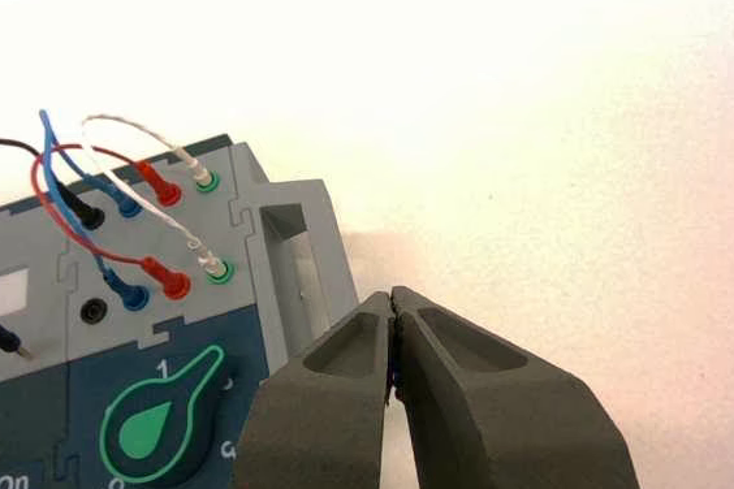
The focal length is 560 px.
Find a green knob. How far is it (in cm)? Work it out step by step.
Location: (158, 420)
Opposite edges: (149, 378), (195, 471)
Size in the image = √((195 − 149)² + (471 − 378)²) = 104 px
Actual size ≈ 4.3 cm
Distance from the camera = focal length × actual size / size in the image = 560 × 4.3 / 104 = 23.2 cm
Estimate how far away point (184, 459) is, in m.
0.220
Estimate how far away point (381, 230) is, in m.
0.371
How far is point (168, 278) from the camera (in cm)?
26.8
